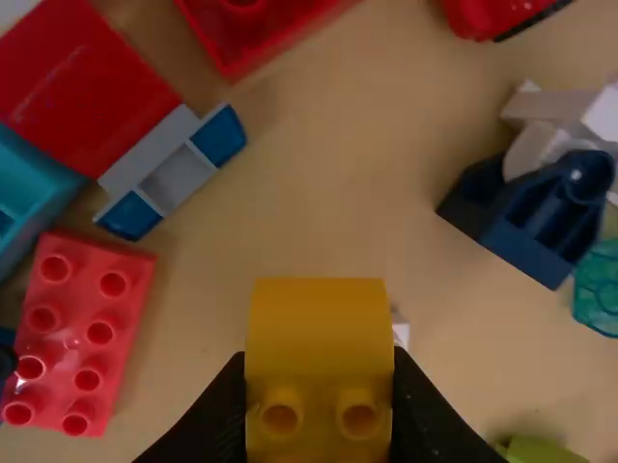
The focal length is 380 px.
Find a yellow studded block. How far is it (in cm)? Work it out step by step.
Pixel: (321, 364)
Endpoints: (245, 370), (393, 370)
Size in pixels = 393 - 245 = 148 px
Real size: about 3.1 cm
Depth = focal length * real size / size in pixels = 380 * 3.1 / 148 = 8.0 cm
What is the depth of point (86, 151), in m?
0.099
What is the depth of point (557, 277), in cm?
11.2
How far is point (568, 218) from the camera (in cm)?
10.8
